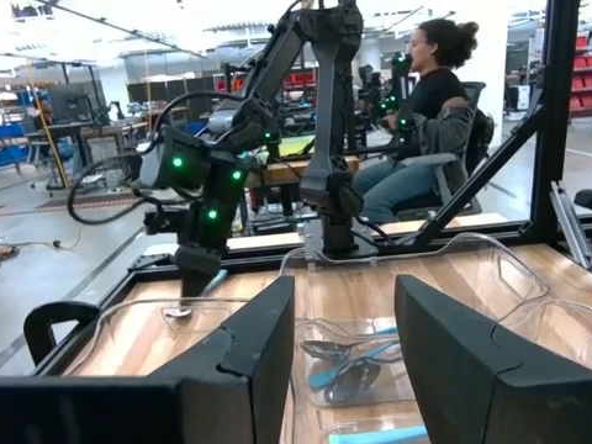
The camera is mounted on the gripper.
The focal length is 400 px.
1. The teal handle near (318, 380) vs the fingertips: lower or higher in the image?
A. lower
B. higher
A.
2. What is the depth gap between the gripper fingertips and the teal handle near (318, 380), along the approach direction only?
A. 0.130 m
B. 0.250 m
B.
